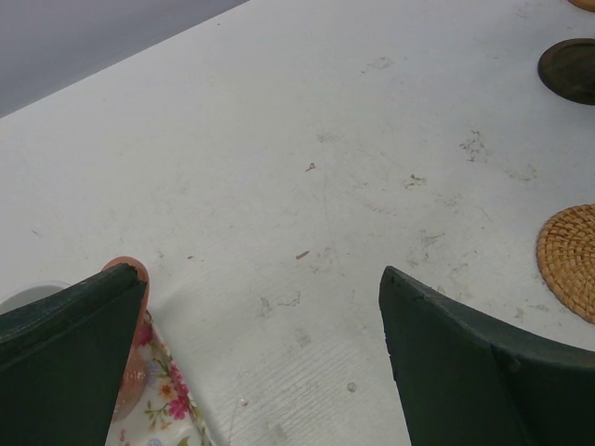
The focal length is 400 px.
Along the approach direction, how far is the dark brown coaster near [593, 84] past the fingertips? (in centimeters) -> 27.1cm
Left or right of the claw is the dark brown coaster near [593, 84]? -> right
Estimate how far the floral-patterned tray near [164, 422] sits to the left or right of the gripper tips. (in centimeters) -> left: 7.0cm
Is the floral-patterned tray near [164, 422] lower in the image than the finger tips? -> yes
